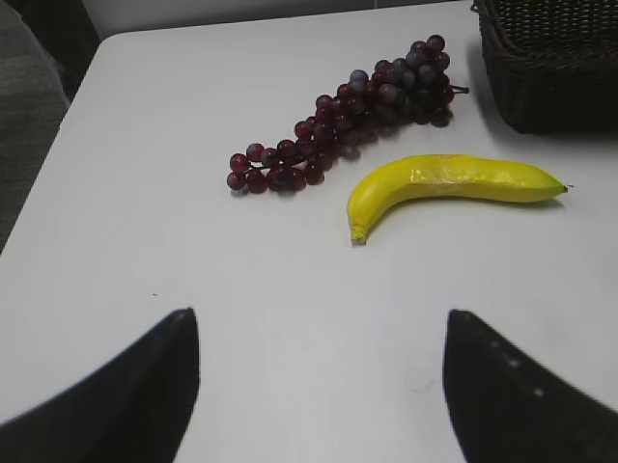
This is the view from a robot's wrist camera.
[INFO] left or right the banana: right
